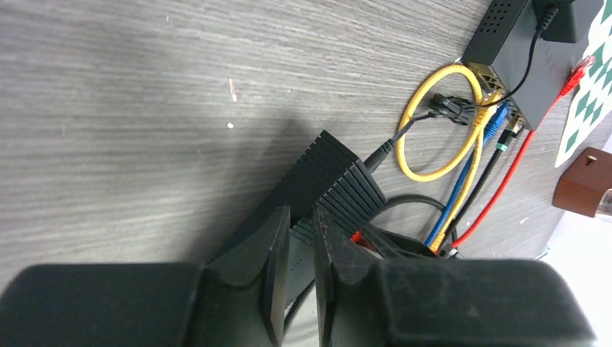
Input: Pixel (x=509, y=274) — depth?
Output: 0.033 metres
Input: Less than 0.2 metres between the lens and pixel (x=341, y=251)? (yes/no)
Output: Yes
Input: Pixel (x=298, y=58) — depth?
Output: 0.164 metres
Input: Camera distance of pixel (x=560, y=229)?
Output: 0.776 metres
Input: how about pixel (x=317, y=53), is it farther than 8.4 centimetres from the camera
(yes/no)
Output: Yes
